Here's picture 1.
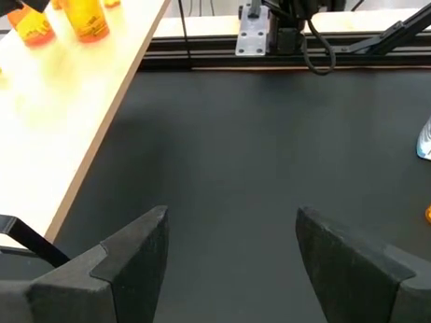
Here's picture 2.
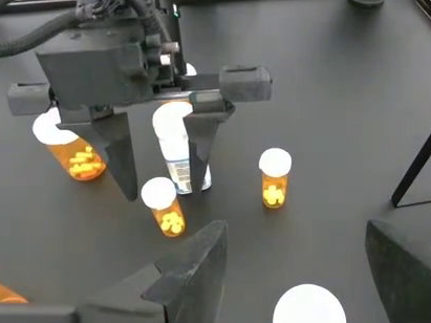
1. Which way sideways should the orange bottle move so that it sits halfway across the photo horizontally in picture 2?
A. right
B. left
B
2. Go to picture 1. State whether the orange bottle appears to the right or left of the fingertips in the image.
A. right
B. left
B
